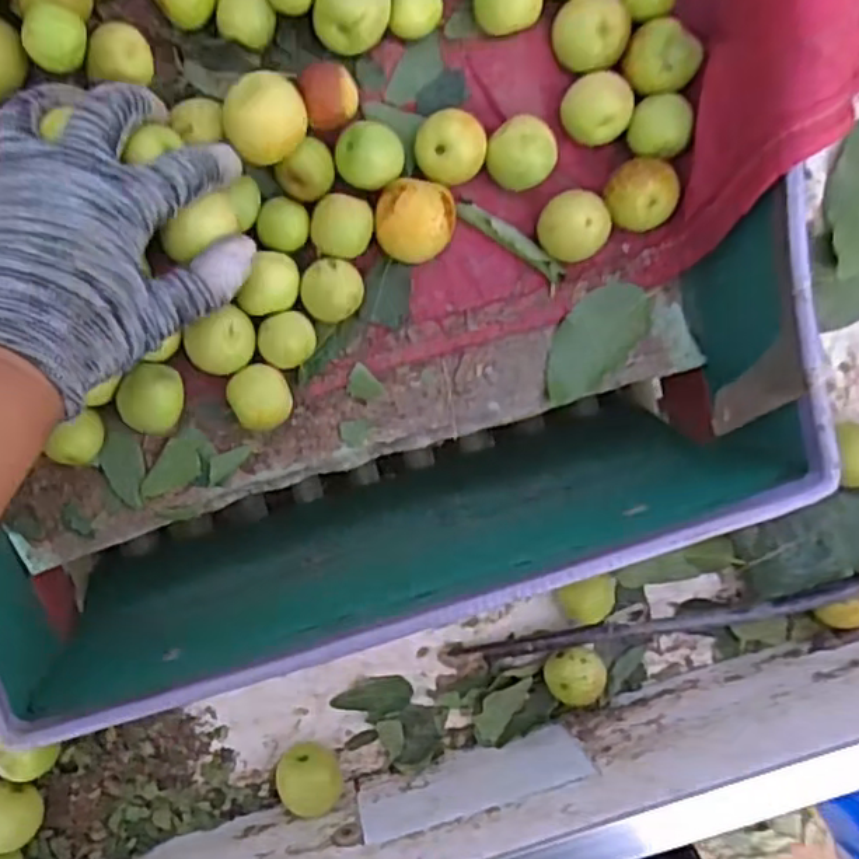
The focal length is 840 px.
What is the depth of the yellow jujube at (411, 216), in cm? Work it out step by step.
Endpoints: (416, 178), (416, 265)
Actual size ≈ 4.2 cm
Size in the image = 265 − 178 = 87 px
Depth = focal length × actual size / size in the image = 840 × 4.2 / 87 = 40.6 cm
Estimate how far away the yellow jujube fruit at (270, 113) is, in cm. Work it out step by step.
Endpoints: (265, 70), (265, 167)
Actual size ≈ 4.3 cm
Size in the image = 167 − 70 = 97 px
Depth = focal length × actual size / size in the image = 840 × 4.3 / 97 = 37.2 cm
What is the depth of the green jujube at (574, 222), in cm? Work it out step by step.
Endpoints: (535, 227), (612, 227)
Actual size ≈ 3.8 cm
Size in the image = 612 − 535 = 77 px
Depth = focal length × actual size / size in the image = 840 × 3.8 / 77 = 41.5 cm
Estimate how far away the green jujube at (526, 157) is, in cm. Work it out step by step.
Endpoints: (522, 113), (522, 191)
Actual size ≈ 3.8 cm
Size in the image = 191 − 113 = 78 px
Depth = focal length × actual size / size in the image = 840 × 3.8 / 78 = 40.9 cm
